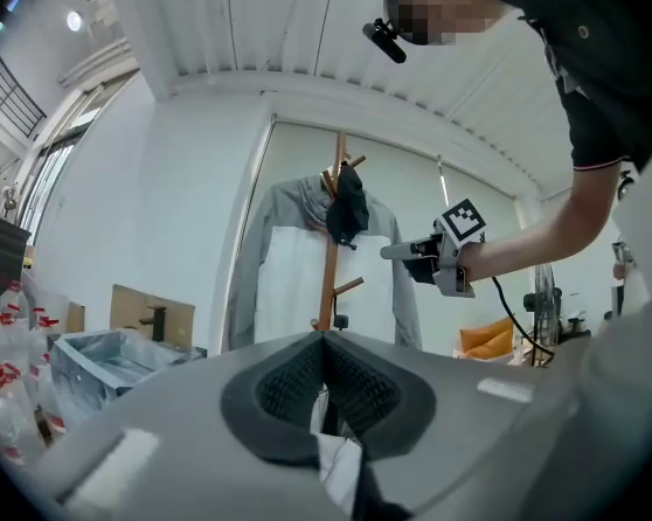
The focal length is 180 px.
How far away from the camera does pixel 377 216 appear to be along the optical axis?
1.950 feet

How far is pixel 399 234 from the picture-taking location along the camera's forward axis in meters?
0.594

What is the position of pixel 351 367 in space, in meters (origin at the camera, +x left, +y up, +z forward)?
(-0.013, -0.055, 0.084)

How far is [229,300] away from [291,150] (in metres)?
1.334

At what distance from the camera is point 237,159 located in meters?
0.941

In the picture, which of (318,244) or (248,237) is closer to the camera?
(248,237)

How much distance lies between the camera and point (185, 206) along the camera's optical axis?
0.827 m

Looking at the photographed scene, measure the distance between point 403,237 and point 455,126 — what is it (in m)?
1.580

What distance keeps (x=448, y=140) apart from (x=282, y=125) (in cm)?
174.0

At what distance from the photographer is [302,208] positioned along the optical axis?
509mm

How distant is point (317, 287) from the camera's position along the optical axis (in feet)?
1.606

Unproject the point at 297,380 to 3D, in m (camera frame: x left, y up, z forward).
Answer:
(0.014, -0.062, 0.082)

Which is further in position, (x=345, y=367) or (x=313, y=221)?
(x=313, y=221)

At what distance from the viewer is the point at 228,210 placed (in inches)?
34.32

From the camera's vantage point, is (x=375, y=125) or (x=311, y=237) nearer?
(x=311, y=237)

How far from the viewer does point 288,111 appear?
4.091ft

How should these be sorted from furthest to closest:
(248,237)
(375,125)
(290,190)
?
(375,125) → (290,190) → (248,237)

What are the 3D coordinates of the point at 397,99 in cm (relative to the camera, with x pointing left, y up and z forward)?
(-71.0, 154.6, 124.9)

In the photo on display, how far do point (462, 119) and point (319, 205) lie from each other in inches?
89.00

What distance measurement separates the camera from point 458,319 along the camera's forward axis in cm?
128.2

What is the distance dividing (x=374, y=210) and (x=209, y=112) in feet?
5.027

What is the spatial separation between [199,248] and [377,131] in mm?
1758

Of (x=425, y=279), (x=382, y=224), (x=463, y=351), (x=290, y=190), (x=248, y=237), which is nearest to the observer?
(x=425, y=279)
